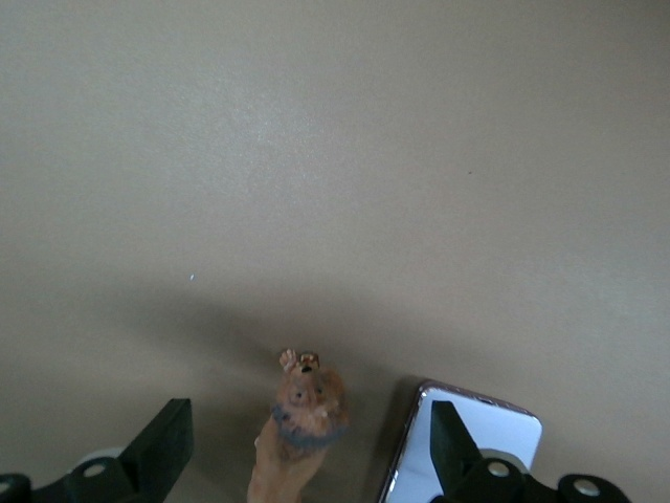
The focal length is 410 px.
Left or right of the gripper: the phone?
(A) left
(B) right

(B) right

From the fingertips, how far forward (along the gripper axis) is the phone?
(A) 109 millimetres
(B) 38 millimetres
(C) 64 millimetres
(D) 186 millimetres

(C) 64 millimetres

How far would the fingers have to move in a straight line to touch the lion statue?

3 millimetres.

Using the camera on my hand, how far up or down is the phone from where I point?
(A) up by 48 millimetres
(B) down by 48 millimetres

(B) down by 48 millimetres

